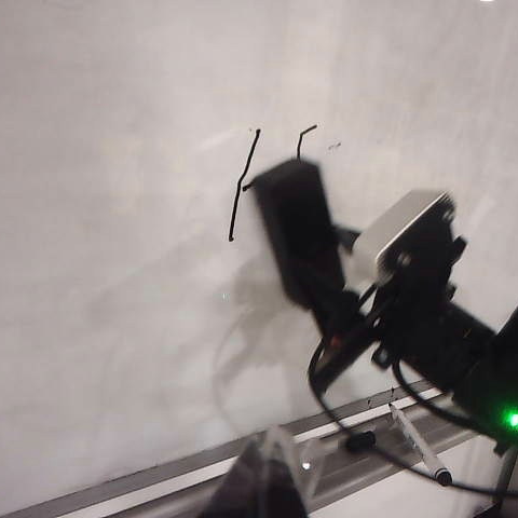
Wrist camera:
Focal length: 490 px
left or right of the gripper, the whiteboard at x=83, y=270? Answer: Left!
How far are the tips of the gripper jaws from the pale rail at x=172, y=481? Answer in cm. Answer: Approximately 39.5 cm.
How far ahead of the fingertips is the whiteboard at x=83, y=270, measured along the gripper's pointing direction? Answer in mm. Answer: Something like 219 mm.
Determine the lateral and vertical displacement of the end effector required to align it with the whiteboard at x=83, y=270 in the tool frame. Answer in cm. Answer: Move the gripper 14.3 cm left and 8.6 cm down.
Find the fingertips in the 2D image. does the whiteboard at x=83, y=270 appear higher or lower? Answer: In the 2D image, the whiteboard at x=83, y=270 appears higher than the fingertips.
